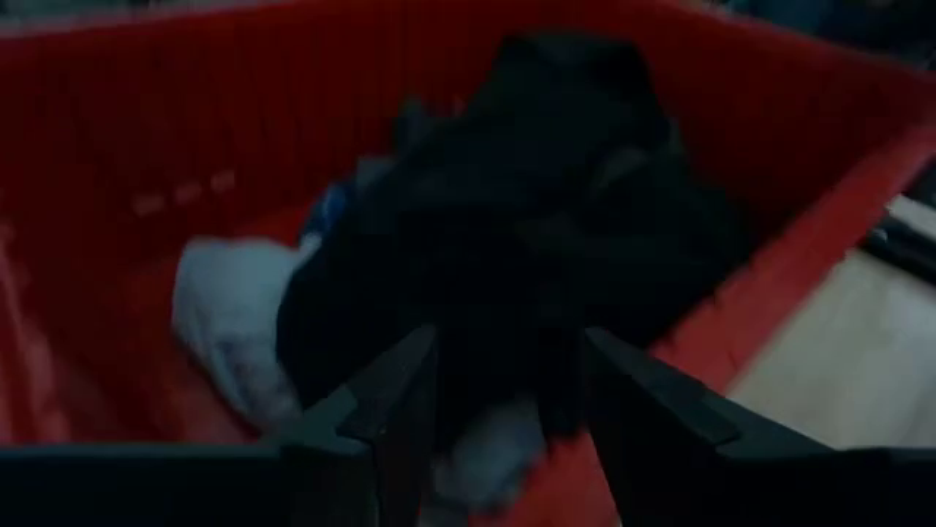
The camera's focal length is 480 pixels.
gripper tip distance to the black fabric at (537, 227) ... 225 mm
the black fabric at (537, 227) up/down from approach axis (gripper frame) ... down 30 mm
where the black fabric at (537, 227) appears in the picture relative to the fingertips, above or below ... above
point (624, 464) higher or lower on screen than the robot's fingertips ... lower
